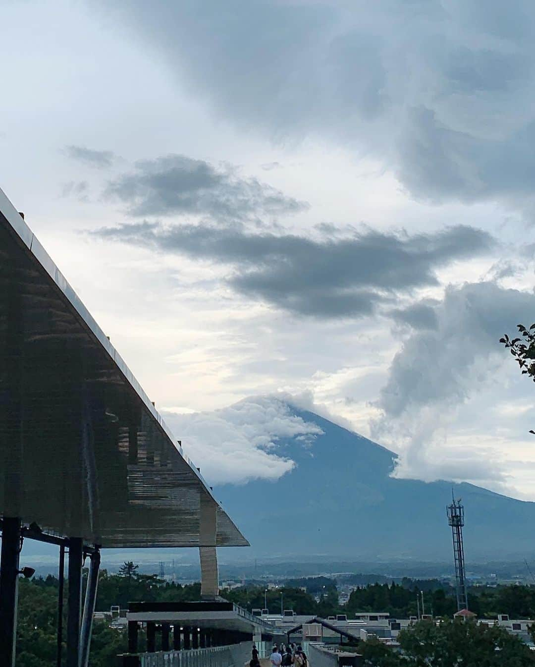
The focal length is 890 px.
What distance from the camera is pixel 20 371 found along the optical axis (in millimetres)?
9406

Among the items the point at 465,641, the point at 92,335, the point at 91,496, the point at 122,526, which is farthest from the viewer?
the point at 465,641

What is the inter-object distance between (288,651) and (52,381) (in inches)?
807

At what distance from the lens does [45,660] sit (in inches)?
2146

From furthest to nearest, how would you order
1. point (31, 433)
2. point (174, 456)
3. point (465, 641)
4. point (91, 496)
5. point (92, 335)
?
point (465, 641) → point (91, 496) → point (174, 456) → point (31, 433) → point (92, 335)

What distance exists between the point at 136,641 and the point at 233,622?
8.19m

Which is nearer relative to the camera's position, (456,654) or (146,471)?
(146,471)

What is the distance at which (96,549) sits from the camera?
36.9 meters

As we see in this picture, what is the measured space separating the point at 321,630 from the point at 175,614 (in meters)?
40.7

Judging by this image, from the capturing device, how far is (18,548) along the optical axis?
2408 centimetres

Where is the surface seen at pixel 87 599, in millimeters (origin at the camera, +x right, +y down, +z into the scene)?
(-7232, 10703, 35938)

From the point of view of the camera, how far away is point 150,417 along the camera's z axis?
39.4ft

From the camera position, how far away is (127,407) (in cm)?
1120

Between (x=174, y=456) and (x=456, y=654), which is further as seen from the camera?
(x=456, y=654)

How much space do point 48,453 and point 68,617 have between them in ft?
68.5

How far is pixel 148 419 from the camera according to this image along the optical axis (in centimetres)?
1212

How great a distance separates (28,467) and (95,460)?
1.24 metres

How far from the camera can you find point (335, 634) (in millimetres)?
72188

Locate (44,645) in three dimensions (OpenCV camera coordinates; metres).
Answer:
(-13.65, 19.12, 54.72)

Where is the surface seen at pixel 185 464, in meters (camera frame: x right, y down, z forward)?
(-1.48, 2.37, 16.11)

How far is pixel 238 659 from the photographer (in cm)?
3566

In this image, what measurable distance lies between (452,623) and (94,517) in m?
28.2

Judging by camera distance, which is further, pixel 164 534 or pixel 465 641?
pixel 465 641
